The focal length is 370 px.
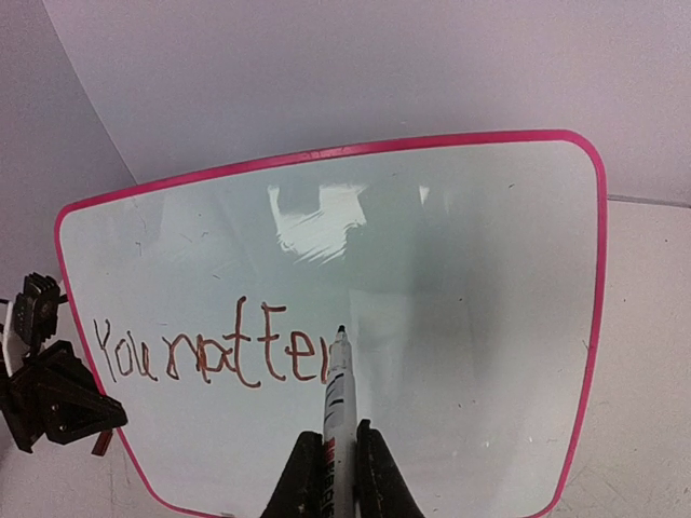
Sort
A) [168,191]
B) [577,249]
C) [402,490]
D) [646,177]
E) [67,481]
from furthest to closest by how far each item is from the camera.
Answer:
[646,177], [67,481], [168,191], [577,249], [402,490]

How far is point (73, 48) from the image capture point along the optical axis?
0.505m

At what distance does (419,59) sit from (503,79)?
0.371ft

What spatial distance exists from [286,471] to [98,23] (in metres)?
0.718

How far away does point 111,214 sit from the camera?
0.202 m

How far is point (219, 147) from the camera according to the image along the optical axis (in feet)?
2.067

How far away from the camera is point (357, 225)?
183 millimetres

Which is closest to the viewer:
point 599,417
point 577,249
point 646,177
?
point 577,249

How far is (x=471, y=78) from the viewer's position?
424mm

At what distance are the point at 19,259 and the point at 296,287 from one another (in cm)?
64.5

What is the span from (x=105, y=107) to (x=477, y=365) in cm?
78.7

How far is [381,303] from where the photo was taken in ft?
0.627

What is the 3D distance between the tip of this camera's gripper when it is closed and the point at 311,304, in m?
0.108

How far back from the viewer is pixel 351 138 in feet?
1.814

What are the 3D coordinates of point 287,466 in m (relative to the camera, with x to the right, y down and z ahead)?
(-0.012, 0.048, 0.076)

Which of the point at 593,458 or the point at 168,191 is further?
the point at 593,458

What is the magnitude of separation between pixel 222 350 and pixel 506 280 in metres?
0.166

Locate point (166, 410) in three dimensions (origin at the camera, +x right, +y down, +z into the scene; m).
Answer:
(-0.123, 0.108, 0.234)

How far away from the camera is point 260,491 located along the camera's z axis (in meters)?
0.240

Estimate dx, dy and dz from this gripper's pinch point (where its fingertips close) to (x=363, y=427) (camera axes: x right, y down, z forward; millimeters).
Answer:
(5, -6, 0)

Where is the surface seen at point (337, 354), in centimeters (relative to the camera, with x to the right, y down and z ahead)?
(0.0, 3.6, 14.0)

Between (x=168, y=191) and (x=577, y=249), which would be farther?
(x=168, y=191)

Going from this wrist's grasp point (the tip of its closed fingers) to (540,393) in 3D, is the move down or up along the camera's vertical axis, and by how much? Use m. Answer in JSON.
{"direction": "down", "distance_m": 0.028}

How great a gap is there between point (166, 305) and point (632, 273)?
48.6cm

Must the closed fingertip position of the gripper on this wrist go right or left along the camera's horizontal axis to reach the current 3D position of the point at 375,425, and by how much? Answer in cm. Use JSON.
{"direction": "right", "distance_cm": 2.0}

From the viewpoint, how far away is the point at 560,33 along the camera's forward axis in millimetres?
337
